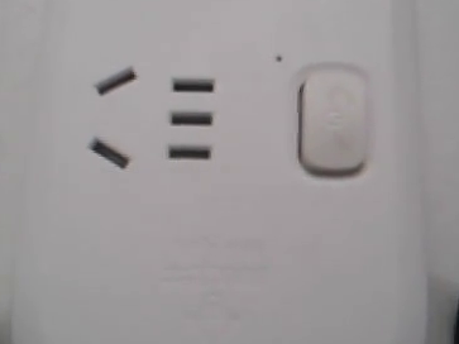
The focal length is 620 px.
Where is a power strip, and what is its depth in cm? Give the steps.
Position in the image: (223, 262)
Edges: (34, 157), (414, 157)
Span in pixels = 414 - 34 = 380 px
Actual span ~ 6.8 cm
Distance from the camera = focal length * actual span / span in pixels = 620 * 6.8 / 380 = 11.1 cm
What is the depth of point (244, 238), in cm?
10.6
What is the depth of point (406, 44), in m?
0.115
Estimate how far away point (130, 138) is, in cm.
11.2
